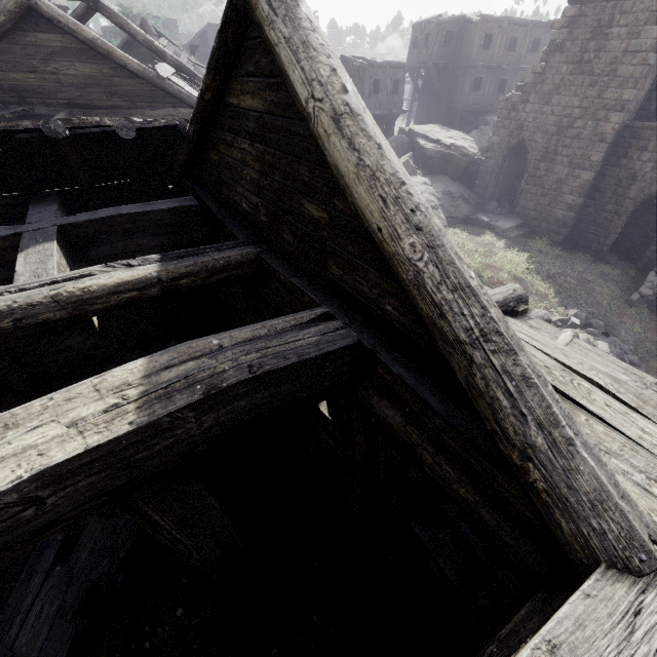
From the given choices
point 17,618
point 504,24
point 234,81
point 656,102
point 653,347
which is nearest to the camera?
point 234,81

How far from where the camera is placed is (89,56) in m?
9.46

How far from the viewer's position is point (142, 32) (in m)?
12.6

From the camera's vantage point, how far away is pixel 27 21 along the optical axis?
876cm

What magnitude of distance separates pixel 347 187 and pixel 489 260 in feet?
49.1

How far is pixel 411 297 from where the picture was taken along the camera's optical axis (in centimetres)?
209

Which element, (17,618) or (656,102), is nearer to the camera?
(17,618)

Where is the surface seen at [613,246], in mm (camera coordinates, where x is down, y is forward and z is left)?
(-5011, 20172, -17493)

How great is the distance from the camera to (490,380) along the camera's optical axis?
1.80 meters

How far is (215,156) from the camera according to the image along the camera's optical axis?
5.04 meters

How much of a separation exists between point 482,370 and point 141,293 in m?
3.52

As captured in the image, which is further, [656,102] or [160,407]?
[656,102]

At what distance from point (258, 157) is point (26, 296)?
279 centimetres

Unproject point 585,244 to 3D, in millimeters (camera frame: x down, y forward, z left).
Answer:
(-4736, 18594, -14555)

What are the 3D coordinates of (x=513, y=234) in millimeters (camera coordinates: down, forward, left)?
(-5272, 18438, -10400)

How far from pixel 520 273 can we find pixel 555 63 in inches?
443

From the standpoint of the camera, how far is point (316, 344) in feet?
8.69

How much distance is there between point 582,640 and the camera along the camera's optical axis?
4.26ft

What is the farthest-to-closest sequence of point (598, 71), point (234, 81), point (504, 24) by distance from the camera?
point (504, 24) → point (598, 71) → point (234, 81)

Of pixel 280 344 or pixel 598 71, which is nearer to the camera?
pixel 280 344

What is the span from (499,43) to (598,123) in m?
16.9

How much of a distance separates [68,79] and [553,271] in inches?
775

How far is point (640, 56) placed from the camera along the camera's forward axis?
13.9 metres
